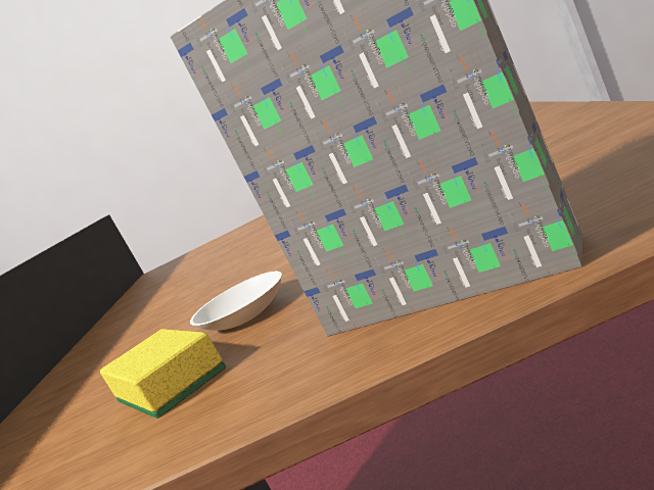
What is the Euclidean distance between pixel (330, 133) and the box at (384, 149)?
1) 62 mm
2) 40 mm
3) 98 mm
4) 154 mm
2) 40 mm
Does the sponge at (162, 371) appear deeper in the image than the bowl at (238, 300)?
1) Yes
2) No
2) No
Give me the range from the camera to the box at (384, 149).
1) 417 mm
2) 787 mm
1) 417 mm
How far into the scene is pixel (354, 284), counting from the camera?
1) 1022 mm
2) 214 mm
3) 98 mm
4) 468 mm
4) 468 mm
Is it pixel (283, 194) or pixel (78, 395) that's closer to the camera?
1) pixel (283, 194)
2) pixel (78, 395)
1) pixel (283, 194)
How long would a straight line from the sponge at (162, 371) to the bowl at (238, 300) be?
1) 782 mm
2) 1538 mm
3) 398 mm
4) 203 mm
4) 203 mm
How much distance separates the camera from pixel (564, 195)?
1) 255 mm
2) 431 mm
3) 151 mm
2) 431 mm
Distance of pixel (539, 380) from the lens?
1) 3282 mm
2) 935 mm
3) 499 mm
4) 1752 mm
4) 1752 mm
